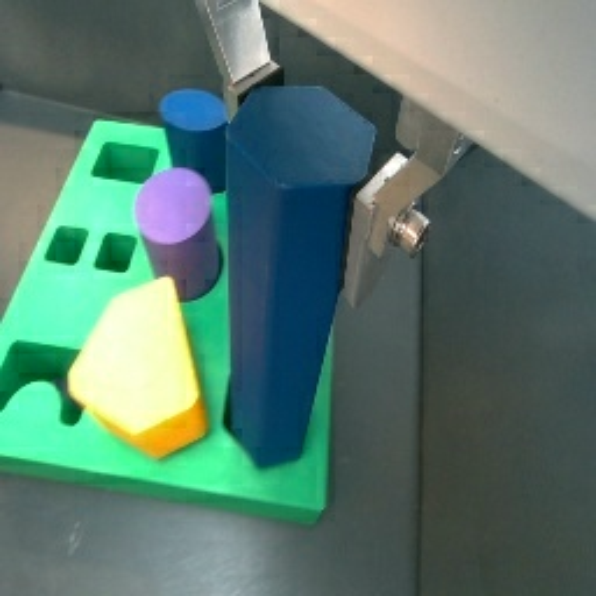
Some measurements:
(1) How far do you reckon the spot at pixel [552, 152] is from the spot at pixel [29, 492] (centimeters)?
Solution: 32.2 centimeters
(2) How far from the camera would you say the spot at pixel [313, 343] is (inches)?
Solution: 6.2 inches
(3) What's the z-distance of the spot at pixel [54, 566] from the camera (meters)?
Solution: 0.236 meters
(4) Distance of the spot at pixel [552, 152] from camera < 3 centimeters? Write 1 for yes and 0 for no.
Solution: 0
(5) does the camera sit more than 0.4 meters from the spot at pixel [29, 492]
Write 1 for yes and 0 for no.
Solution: 0
